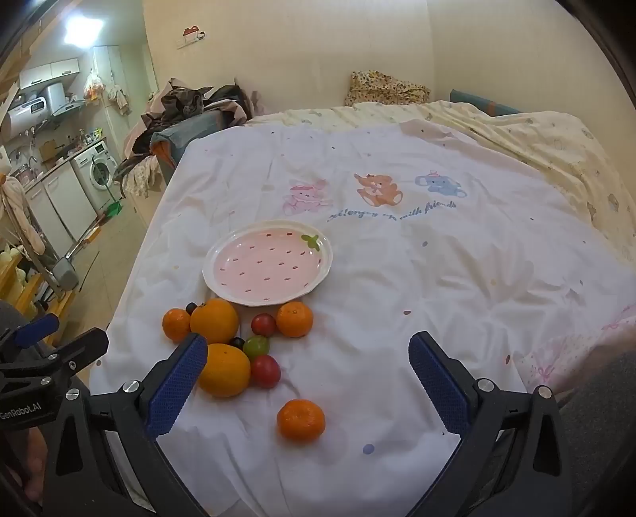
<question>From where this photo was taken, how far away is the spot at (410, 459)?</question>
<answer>15.2 cm</answer>
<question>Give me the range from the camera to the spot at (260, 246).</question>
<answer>42.7 cm</answer>
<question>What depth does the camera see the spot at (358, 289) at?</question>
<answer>32.6 cm</answer>
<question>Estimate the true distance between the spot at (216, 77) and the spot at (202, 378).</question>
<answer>179.8 cm</answer>
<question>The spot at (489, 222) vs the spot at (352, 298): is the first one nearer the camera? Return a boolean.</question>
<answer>False</answer>
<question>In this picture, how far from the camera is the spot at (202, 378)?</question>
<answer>20.8 cm</answer>
